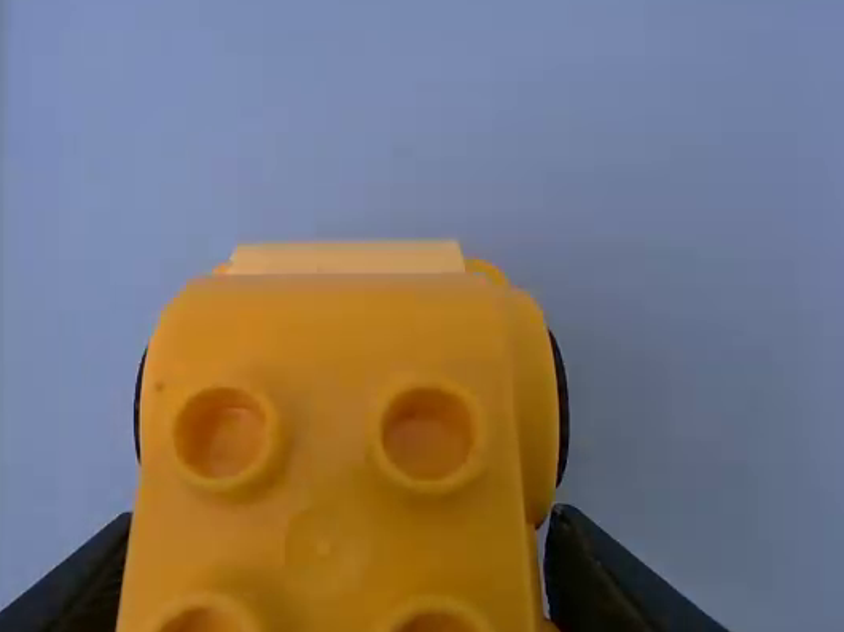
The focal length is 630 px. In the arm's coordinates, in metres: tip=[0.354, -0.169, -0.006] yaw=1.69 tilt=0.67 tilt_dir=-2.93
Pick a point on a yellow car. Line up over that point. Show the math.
Yellow car: pixel (339, 406)
Going straight down, the gripper lands at: (345, 546)
Gap right in the picture: about 0.002 m
Gap up in the picture: about 0.019 m
Picture right, in the arm's axes = (cos(yaw), sin(yaw)) = (cos(1.69), sin(1.69)) = (-0.119, 0.993)
Picture up, in the arm's axes = (-sin(yaw), cos(yaw)) = (-0.993, -0.119)
Move = gap right * picture right + gap up * picture up = 0.002 * (-0.119, 0.993) + 0.019 * (-0.993, -0.119) = (-0.019, 0.000) m
Goal = tip + move = (0.354, -0.169) + (-0.019, 0.000) = (0.335, -0.169) m
Length of the move = sqrt((-0.019)^2 + 0.000^2) = 0.019 m
Lined up before moving (within 0.02 m)? 0.019 < 0.02, so yes
